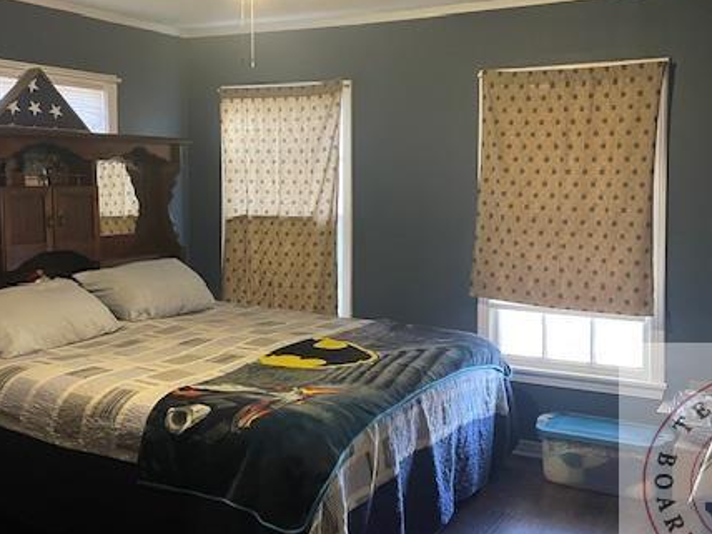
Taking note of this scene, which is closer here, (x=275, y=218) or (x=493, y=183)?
(x=493, y=183)

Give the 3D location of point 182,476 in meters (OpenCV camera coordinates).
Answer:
(-0.56, 0.67, 2.50)

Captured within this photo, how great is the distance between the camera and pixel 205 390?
107 inches

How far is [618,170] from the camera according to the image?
367 cm

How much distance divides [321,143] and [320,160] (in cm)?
10

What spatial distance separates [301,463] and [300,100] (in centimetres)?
284

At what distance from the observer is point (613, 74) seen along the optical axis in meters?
3.67

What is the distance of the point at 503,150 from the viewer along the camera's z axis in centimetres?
400

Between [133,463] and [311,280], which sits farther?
[311,280]

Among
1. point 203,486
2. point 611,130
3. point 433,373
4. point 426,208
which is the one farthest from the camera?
point 426,208

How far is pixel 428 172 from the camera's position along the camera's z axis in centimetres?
433

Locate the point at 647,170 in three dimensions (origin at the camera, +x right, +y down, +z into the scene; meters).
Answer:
(1.43, -0.47, 3.61)

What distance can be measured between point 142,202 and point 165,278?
0.70m

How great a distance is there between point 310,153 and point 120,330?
1.62m

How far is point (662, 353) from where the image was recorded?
3756 mm

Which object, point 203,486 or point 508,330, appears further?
point 508,330

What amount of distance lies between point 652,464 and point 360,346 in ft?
4.22

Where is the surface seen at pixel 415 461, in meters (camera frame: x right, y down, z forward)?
(0.22, 0.72, 2.86)

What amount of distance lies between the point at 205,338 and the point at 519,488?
1.68m

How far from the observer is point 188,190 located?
5.18 metres

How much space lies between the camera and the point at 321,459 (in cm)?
233

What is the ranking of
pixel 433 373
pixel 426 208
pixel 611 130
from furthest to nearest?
pixel 426 208 → pixel 611 130 → pixel 433 373

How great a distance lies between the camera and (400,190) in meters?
4.43
